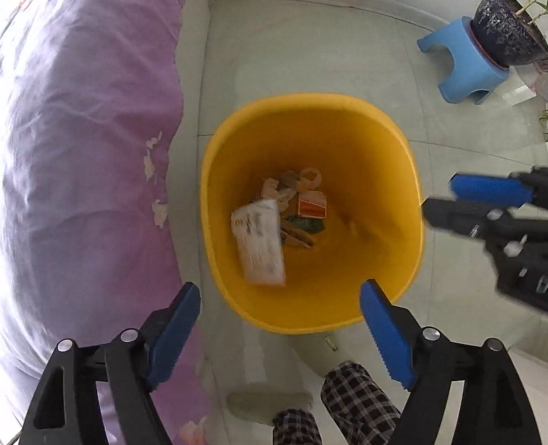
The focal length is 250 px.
Query: How far is the pale tiled floor at (314, 59) from me, looking through this camera?
Result: 59.6 cm
Query: At what distance from the camera does pixel (452, 271) appear?
Result: 61.1 cm
Query: camera to the blue plastic stool at (467, 71) longer than camera to the yellow plastic bin at (386, 148)? True or false?
Result: True
Query: Could you tell me how far apart the pale tiled floor at (314, 59) and the blue plastic stool at (467, 71) really are?
Result: 49.4 cm
Query: Tell me the distance from the camera to pixel (398, 141).
Result: 20.9 cm
Query: Which has the lower depth value, the trash at (261, 243) or pixel (330, 17)?
Result: The trash at (261, 243)
Query: What's the depth of pixel (441, 195) in this frame?
Result: 61.7 cm
Query: Which object has the greater depth, pixel (319, 108) or pixel (132, 155)?
Result: Pixel (319, 108)
